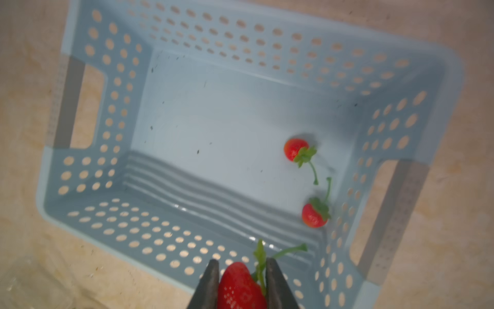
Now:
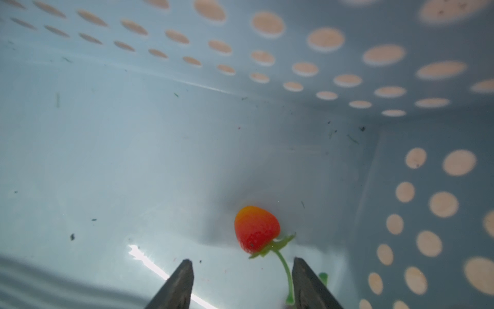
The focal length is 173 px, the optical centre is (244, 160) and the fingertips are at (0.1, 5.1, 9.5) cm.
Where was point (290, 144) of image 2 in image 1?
[318, 108]
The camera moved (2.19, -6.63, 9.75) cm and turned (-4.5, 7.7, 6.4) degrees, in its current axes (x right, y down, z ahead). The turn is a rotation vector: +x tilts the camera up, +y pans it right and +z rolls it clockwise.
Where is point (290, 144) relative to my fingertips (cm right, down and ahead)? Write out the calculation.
Match in image 1: (318, 108)
Lens distortion: small, but non-square pixels can throw off triangulation
Depth by eye: about 9.7 cm
Right of the camera = (x - centre x) * depth / focal length = (290 - 244) * 9.7 / 173 = 2.6 cm
Down from the camera = (y - centre y) * depth / focal length = (144 - 160) * 9.7 / 173 = -0.9 cm
Offset = (right, down, depth) - fingertips = (2.6, -0.9, 9.7) - (0.1, 5.1, 9.5) = (2.5, -6.0, 0.2) cm
Between the fingers? no
